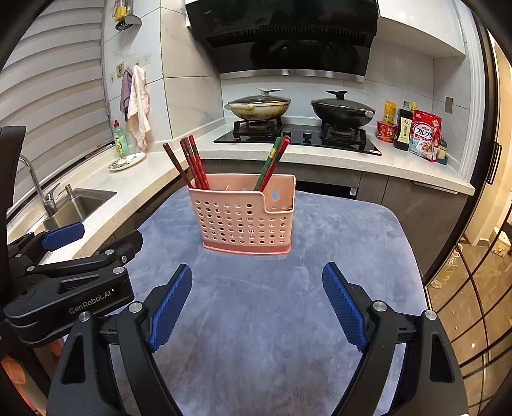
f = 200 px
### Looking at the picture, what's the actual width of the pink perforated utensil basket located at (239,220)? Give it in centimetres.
Around 17.9 centimetres

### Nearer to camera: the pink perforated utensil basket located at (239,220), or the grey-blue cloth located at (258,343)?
The grey-blue cloth

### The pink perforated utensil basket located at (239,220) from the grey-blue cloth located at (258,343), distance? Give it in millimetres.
Around 208 millimetres

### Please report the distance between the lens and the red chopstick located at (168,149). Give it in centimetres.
Around 25.8 centimetres

